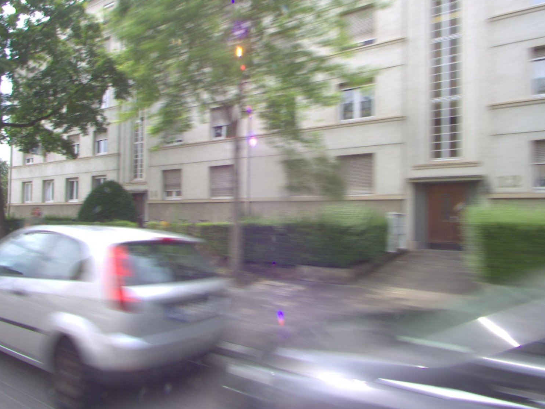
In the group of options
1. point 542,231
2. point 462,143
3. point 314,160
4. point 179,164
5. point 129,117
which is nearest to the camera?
point 542,231

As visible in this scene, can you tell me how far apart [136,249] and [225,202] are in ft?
51.0

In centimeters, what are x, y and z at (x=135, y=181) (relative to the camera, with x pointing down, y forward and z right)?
(-141, 2269, -867)

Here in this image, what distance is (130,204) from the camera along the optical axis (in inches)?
635

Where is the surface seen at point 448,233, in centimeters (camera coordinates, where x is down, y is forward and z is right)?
(106, 1396, 669)

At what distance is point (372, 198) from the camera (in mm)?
14758

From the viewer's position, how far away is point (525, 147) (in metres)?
12.4

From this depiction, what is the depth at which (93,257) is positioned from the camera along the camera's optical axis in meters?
3.02

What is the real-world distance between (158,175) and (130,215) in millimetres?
5647

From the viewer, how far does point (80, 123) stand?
1680 cm

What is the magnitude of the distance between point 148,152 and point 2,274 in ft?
63.3

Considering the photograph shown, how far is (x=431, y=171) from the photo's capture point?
1389cm

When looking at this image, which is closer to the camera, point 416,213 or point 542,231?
point 542,231

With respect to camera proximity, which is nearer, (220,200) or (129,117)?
(129,117)

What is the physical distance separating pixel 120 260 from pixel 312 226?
577cm

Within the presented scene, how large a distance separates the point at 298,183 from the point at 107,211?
27.8 ft

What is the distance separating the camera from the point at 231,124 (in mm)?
8714

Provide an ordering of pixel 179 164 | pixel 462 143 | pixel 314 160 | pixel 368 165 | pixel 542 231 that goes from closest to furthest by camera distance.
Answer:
pixel 542 231 < pixel 462 143 < pixel 368 165 < pixel 314 160 < pixel 179 164

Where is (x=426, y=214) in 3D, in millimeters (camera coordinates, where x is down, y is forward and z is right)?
(388, 14112, 5926)

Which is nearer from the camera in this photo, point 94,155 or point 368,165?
point 368,165

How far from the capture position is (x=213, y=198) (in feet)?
63.0

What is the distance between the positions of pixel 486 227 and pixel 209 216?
14441 millimetres

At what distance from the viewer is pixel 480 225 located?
21.8ft
